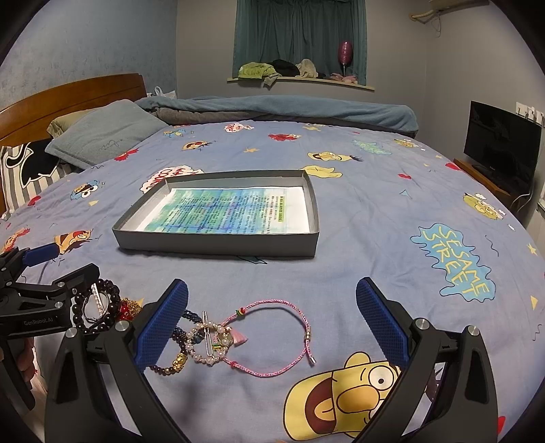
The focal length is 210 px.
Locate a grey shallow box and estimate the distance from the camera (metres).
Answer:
(218, 242), 0.238 metres

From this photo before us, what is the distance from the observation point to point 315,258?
242mm

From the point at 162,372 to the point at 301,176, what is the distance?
366 mm

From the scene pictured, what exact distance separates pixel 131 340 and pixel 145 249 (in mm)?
241

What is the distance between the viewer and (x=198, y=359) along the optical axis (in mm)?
142

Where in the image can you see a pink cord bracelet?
(293, 314)

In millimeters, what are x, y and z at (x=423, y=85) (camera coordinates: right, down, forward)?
(1783, -1599, 1526)

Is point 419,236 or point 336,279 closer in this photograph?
point 336,279

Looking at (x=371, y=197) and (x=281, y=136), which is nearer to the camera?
(x=371, y=197)

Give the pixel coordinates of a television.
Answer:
(501, 143)

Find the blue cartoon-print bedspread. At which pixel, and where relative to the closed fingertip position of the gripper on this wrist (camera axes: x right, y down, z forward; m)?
[375, 211], offset (0.175, -0.056, 0.190)

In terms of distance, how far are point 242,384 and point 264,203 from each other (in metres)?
0.274

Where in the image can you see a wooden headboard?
[68,95]

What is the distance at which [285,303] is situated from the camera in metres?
0.186

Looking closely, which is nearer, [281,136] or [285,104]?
[281,136]

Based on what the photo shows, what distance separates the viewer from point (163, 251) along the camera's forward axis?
26.0cm

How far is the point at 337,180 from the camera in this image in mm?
422

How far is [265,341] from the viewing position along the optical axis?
0.158m

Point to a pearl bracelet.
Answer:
[208, 341]

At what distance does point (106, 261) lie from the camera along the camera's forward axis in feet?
0.779

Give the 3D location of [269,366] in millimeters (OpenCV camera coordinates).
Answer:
(0, 114, 139)

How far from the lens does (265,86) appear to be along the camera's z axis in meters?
1.933

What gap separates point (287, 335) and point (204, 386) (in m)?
0.085
